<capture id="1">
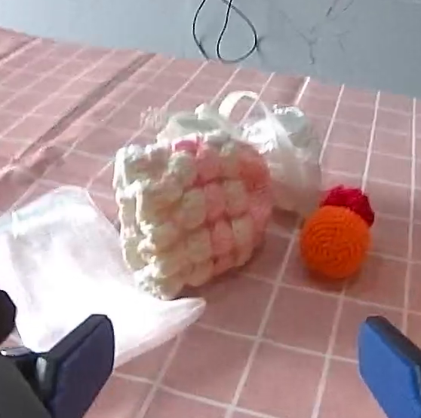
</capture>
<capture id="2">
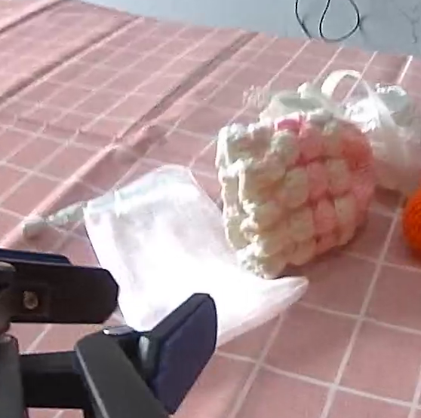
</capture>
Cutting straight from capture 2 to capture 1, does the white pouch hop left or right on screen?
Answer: left
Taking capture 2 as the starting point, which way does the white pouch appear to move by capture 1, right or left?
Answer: left
